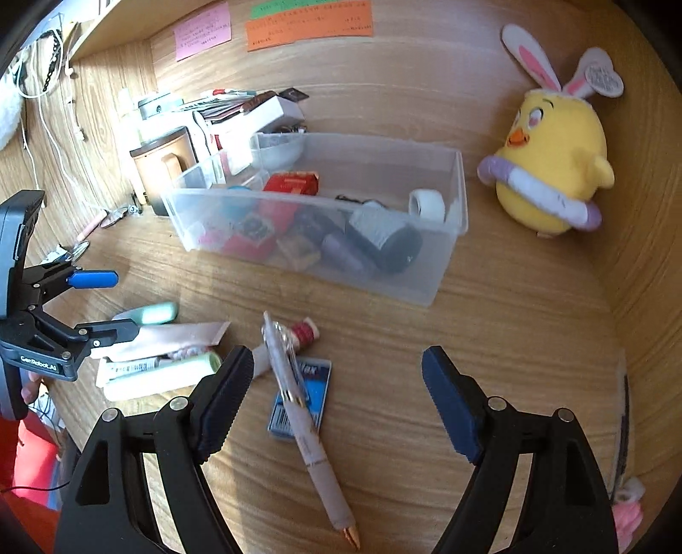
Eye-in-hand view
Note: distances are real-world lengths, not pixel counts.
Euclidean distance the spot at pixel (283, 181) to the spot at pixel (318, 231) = 14.5 centimetres
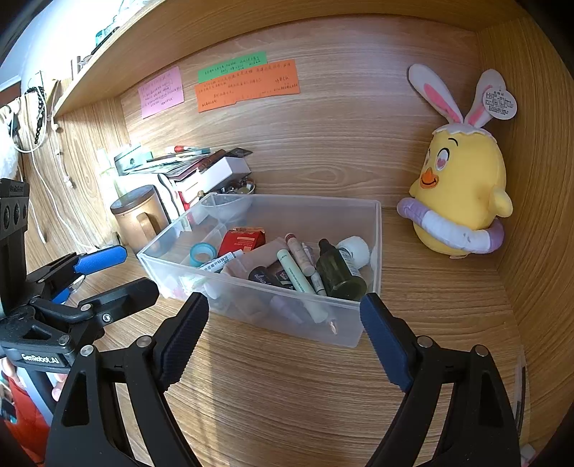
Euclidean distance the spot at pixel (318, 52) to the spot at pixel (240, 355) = 42.2 centimetres
